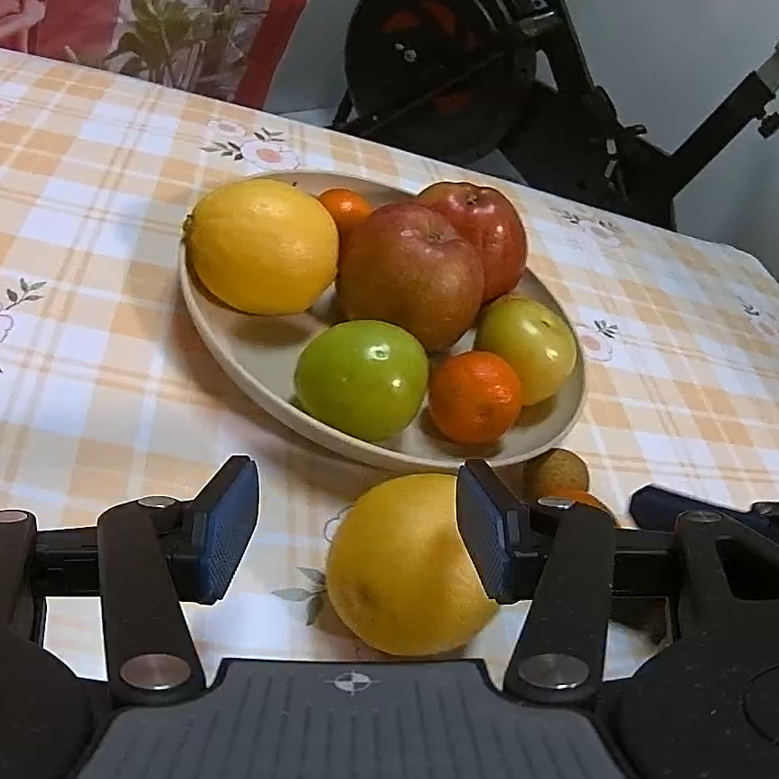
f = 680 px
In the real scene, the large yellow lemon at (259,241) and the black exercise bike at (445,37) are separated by 1.218 metres, point to point.
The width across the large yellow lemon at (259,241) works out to 0.062 metres.
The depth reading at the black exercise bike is 1.327 metres.
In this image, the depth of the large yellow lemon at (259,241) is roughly 0.264 metres.
